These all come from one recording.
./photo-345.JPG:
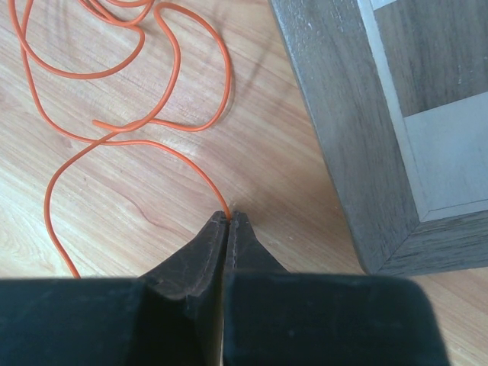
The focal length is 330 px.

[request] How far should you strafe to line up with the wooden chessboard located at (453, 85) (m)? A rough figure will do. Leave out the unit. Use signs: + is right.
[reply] 0.06
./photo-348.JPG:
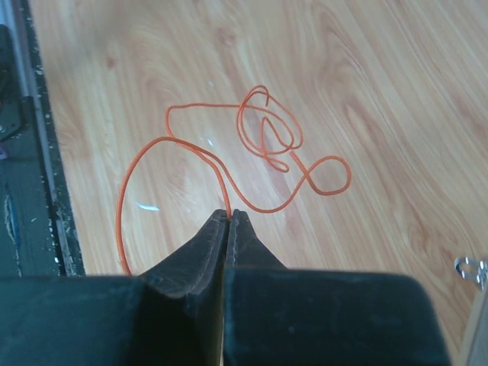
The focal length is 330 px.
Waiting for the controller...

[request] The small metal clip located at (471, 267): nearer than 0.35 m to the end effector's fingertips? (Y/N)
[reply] Y
